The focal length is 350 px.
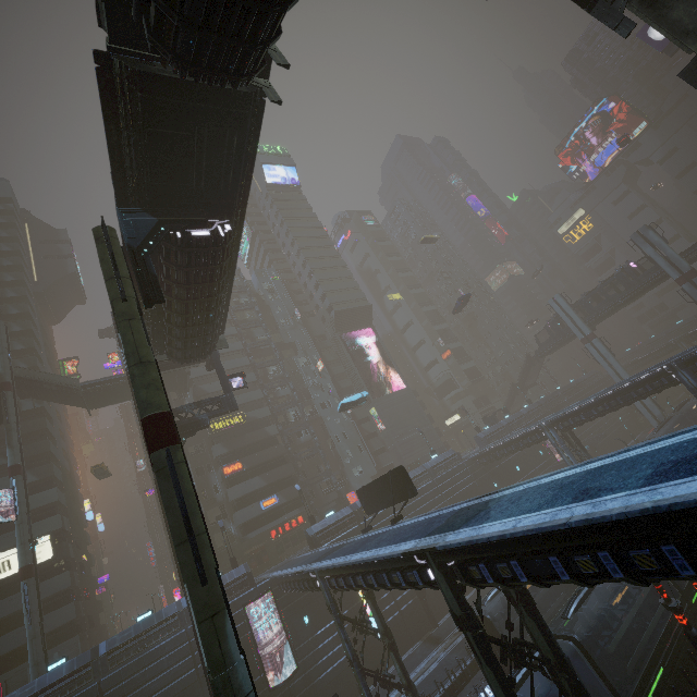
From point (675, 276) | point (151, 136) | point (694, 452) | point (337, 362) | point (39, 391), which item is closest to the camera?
point (694, 452)

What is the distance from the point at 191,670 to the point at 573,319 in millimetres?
64168

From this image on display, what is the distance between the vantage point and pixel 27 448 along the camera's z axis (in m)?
40.5

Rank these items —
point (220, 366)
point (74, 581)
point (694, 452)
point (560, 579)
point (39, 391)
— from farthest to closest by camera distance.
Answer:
point (39, 391)
point (74, 581)
point (220, 366)
point (560, 579)
point (694, 452)

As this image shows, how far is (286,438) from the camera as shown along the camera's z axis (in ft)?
169

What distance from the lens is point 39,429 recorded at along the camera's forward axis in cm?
4191

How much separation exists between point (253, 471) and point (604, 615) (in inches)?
1544

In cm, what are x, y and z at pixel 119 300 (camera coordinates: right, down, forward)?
(-778, -164, 1183)

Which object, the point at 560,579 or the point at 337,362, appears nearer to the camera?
the point at 560,579

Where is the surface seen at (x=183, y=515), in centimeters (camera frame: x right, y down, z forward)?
(-426, 432, 901)

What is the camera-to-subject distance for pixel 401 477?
74.5ft

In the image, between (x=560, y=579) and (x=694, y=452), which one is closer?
(x=694, y=452)

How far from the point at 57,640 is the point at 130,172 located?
45.8 meters

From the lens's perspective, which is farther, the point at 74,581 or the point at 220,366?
the point at 74,581

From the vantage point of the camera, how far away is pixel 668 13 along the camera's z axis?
14930 mm

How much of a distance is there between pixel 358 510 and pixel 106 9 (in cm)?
4190

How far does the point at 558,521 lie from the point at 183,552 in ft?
29.5

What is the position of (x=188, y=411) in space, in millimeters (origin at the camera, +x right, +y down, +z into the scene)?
(-12418, 4874, 27125)

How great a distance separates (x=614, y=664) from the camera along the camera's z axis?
1748cm

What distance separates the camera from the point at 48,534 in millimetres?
36906

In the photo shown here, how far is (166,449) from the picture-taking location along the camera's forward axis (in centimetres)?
987

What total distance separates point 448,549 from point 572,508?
4.97 metres

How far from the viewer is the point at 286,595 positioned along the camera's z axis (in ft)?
107
